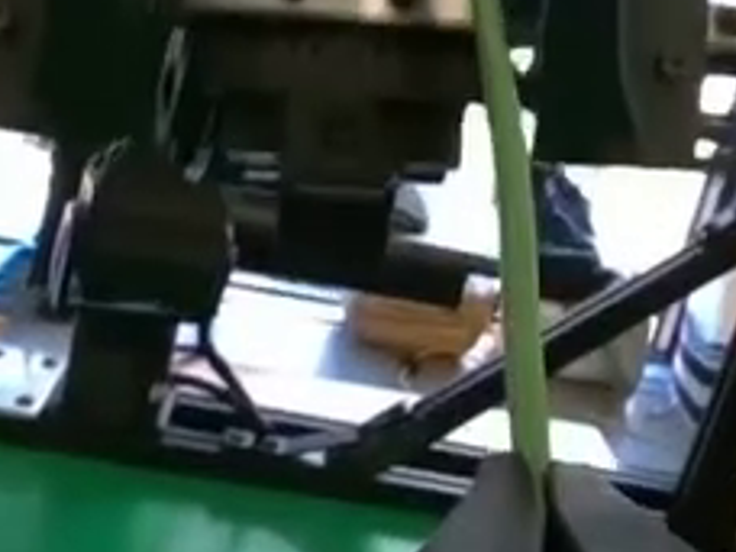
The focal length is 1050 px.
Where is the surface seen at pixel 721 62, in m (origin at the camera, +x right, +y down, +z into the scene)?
(0.064, -0.038, 0.186)

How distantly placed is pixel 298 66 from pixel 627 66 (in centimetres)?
6.1

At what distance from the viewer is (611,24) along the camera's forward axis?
161 mm

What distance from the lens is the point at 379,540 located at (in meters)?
0.57

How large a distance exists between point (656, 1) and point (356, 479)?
469 millimetres

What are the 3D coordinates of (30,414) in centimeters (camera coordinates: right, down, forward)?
(-18.0, 7.5, 57.4)

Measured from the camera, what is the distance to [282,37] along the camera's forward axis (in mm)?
191

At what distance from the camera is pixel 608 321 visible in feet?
1.91

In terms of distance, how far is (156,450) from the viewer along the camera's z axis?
0.58 m

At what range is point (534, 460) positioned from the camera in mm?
101

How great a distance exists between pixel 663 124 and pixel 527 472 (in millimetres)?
88

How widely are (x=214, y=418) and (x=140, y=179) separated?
0.16 metres

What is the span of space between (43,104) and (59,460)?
1.423ft

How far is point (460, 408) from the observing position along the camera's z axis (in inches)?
23.49

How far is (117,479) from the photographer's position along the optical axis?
0.57 meters

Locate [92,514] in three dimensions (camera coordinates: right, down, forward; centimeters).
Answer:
(-13.7, 12.0, 52.8)

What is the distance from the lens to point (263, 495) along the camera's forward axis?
584 millimetres
